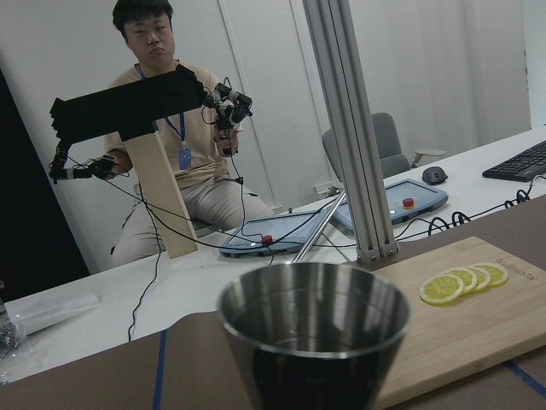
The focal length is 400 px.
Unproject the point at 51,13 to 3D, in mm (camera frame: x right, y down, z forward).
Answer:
(-1197, -1046, 2128)

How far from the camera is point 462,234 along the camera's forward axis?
2.332ft

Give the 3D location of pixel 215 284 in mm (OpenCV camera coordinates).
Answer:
(-149, 199, 1017)

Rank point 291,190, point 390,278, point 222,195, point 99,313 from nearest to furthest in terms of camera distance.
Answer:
point 390,278 < point 99,313 < point 222,195 < point 291,190

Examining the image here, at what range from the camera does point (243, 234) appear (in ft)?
3.997

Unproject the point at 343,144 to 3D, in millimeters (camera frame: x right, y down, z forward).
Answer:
(112, -100, 635)

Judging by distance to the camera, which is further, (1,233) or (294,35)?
(294,35)

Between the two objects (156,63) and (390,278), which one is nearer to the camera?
(390,278)

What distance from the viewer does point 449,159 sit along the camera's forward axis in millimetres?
1474

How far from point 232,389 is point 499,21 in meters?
2.429

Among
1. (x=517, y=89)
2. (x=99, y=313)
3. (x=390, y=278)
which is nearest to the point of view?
(x=390, y=278)

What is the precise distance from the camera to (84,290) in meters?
1.124

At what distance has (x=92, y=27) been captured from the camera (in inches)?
86.32

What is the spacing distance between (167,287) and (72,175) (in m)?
0.601

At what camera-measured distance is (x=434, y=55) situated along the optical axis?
2636mm

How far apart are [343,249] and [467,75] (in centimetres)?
200.0

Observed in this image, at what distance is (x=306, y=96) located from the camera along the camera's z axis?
2.580 metres

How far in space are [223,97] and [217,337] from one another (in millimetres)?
832

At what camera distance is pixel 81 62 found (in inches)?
87.40

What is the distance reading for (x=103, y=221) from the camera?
8.015 feet

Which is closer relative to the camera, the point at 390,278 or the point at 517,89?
the point at 390,278

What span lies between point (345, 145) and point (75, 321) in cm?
84.5

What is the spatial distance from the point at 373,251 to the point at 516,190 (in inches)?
24.58
